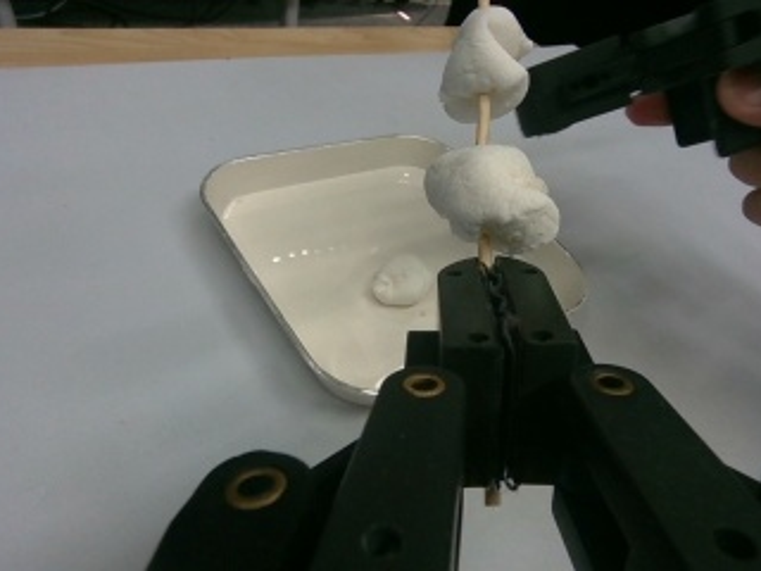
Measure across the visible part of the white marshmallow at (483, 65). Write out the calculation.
Actual size ≈ 2.4 cm
Edge pixels: (448, 61), (526, 70)
Size in pixels = √((526 − 448)² + (70 − 61)²) = 79 px
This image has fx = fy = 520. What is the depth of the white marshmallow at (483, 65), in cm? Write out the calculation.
Distance = focal length × actual size ÷ size in pixels = 520 × 2.4 ÷ 79 = 15.8 cm
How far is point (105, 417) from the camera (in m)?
0.170
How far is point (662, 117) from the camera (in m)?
0.220
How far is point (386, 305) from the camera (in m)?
0.235
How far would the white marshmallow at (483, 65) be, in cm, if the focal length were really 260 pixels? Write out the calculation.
Distance = focal length × actual size ÷ size in pixels = 260 × 2.4 ÷ 79 = 7.9 cm
